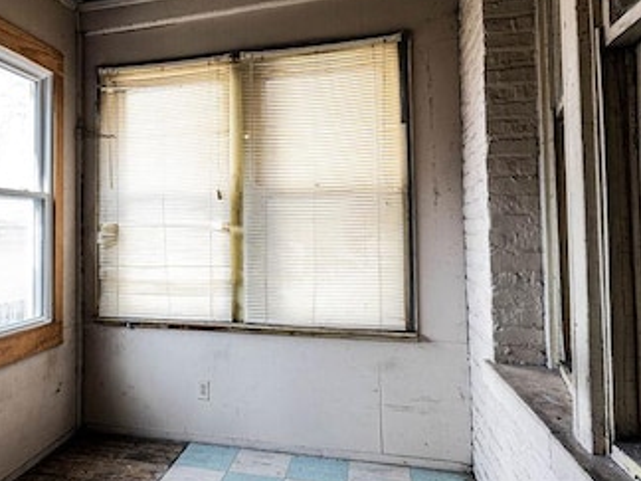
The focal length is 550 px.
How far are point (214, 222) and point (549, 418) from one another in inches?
80.7

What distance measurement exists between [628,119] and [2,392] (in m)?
2.82

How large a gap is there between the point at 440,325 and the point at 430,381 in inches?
12.0

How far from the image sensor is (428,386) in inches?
127

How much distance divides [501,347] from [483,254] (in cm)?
40

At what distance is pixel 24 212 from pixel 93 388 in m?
1.27

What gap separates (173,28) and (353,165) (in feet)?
4.75

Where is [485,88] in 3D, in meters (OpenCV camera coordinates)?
(0.67, -0.66, 2.51)

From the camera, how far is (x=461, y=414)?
3.21 m

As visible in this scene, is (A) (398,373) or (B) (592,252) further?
(A) (398,373)

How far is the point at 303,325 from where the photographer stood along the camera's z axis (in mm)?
3276

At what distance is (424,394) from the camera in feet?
10.6

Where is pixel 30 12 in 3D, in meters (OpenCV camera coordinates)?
(-1.68, -1.33, 2.83)

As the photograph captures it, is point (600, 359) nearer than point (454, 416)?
Yes

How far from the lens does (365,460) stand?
326 cm

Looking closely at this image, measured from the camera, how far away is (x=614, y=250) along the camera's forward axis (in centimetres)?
141

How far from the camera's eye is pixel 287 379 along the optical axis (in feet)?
10.8

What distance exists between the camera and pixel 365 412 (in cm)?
325

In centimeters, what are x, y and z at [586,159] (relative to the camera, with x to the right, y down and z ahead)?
(61, -20, 147)

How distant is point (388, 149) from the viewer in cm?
318

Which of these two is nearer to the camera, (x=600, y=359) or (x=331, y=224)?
(x=600, y=359)
